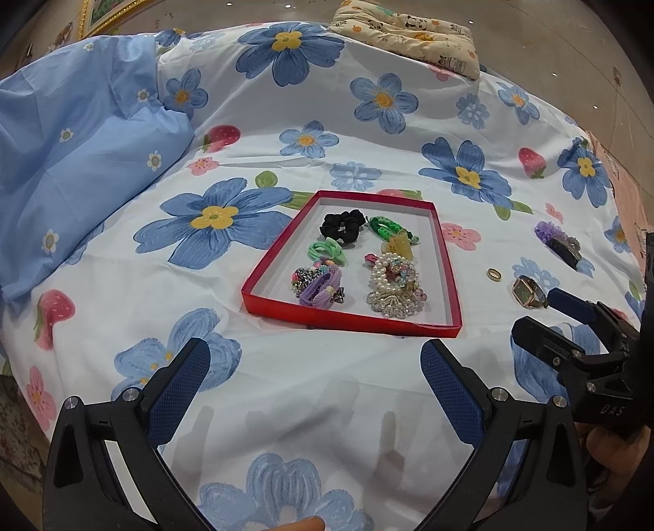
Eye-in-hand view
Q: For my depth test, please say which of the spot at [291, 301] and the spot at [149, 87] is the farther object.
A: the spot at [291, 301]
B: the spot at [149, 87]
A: B
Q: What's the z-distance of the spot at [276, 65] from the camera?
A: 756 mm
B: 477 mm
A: B
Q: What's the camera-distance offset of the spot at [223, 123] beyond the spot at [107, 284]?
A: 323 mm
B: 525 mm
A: A
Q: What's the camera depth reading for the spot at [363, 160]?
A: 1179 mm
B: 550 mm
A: B
